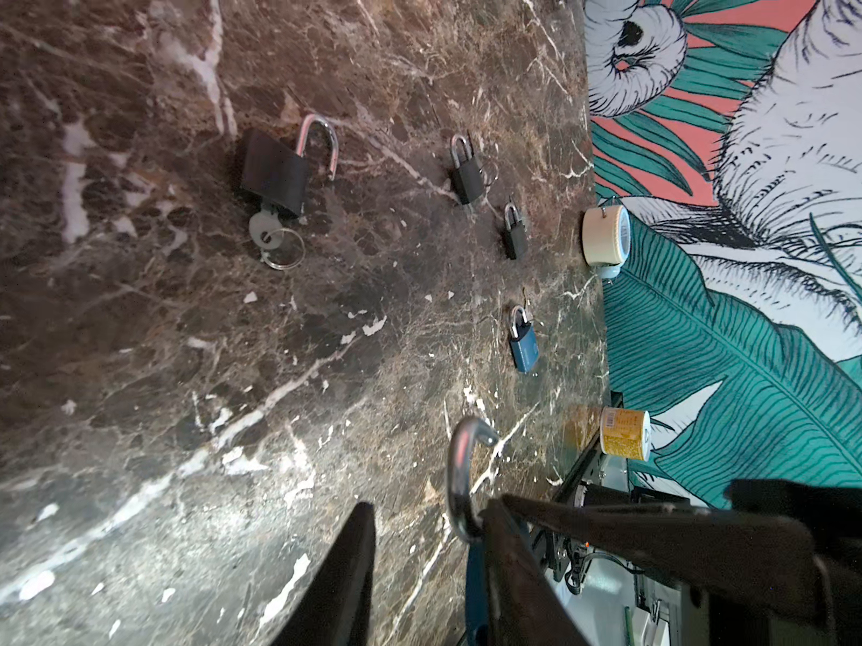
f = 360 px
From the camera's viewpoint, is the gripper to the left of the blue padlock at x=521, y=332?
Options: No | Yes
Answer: Yes
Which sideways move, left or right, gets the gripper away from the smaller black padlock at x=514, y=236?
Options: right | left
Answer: left
